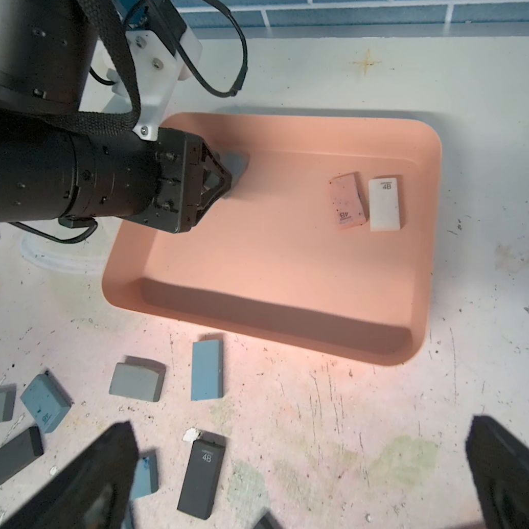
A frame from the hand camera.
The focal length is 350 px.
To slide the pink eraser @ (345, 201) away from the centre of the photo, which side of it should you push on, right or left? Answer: left
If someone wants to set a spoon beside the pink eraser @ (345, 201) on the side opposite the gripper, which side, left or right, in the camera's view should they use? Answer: right
